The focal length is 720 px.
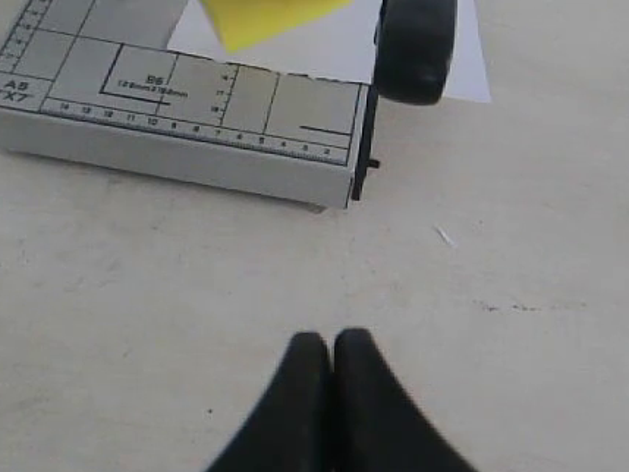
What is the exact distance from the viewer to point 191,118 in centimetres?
33.3

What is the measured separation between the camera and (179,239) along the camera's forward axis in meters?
0.343

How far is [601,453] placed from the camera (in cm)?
30.4

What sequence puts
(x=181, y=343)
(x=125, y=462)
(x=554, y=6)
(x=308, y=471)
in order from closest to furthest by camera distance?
(x=308, y=471), (x=125, y=462), (x=181, y=343), (x=554, y=6)

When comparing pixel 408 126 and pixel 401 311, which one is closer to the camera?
pixel 401 311

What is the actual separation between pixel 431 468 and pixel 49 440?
250 millimetres

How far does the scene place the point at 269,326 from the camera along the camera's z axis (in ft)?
1.060

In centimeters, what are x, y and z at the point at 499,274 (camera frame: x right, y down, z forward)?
(8.8, 1.8, 34.4)

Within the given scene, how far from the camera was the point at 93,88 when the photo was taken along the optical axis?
0.338 meters

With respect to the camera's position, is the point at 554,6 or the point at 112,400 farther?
the point at 554,6

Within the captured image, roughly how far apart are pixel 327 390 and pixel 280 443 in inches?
0.58

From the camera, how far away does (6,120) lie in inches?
13.18

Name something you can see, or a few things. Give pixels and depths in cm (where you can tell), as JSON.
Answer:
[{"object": "blade handle", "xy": [417, 15]}, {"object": "board", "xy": [178, 110], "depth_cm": 33.4}]

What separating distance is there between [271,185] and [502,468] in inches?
6.22

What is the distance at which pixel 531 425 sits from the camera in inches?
12.11

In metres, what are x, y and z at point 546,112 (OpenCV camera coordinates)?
(0.130, -0.070, 0.401)

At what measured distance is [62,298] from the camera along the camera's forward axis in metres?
0.324

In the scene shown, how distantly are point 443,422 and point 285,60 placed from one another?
18.5cm
